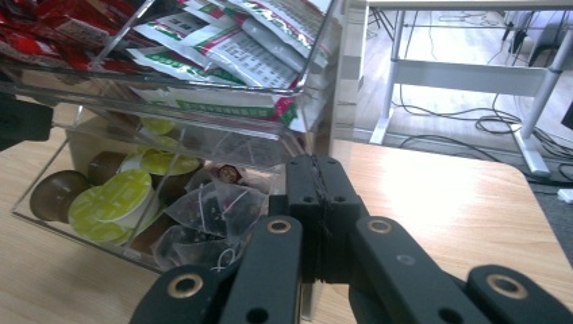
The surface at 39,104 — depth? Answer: 196 mm.
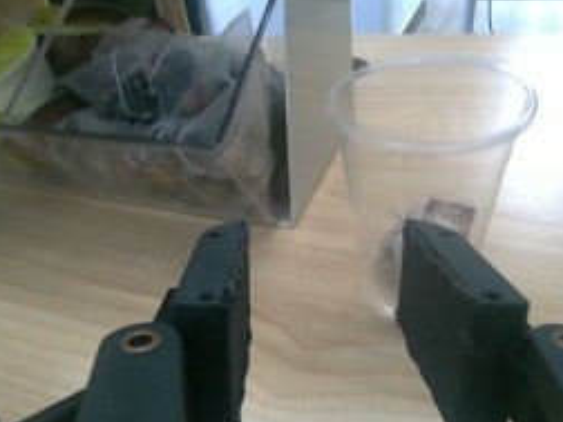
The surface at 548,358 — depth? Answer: 65 mm.
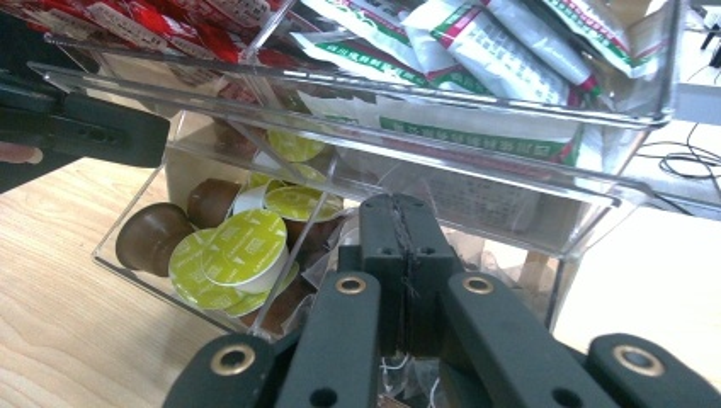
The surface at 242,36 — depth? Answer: 150 mm.
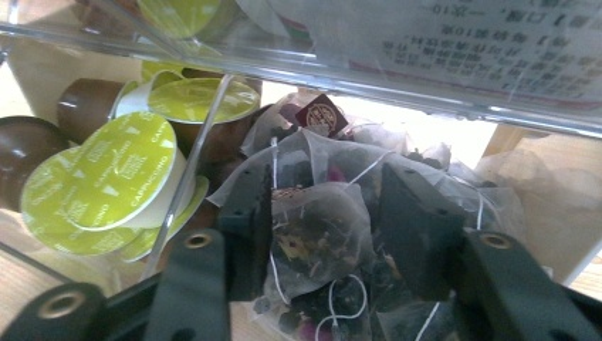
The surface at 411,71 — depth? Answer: 73 mm.
